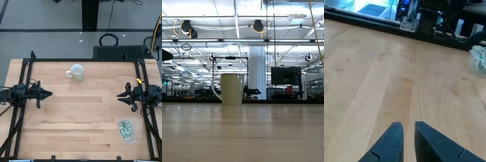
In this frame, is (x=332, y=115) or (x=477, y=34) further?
(x=477, y=34)

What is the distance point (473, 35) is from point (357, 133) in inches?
22.76

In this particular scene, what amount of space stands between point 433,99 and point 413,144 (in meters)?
0.141

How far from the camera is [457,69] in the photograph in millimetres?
599

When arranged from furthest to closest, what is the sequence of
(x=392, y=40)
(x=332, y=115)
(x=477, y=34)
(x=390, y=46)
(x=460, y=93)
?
(x=477, y=34) > (x=392, y=40) > (x=390, y=46) > (x=460, y=93) > (x=332, y=115)

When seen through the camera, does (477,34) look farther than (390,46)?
Yes

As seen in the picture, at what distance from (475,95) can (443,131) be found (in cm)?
16.8

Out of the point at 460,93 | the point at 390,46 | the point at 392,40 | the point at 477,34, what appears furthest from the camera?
the point at 477,34

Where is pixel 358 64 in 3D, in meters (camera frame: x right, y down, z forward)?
(-0.105, -0.037, 0.502)

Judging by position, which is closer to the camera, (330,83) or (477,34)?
(330,83)

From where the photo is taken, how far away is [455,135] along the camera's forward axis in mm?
354

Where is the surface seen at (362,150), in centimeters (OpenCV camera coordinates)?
(-5.5, 8.9, 28.2)

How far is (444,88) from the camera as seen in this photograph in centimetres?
48.9

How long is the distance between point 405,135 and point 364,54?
0.960ft

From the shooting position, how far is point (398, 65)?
546 millimetres

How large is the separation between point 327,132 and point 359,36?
16.71 inches

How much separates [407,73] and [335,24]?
13.89 inches

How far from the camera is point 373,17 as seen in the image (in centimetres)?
82.1

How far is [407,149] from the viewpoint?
0.303 m

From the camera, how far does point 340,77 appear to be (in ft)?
1.414

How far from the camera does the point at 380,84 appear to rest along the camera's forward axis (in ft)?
1.455

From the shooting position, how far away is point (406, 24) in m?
0.791

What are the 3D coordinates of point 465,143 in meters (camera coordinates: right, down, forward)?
(0.090, 0.094, 0.341)
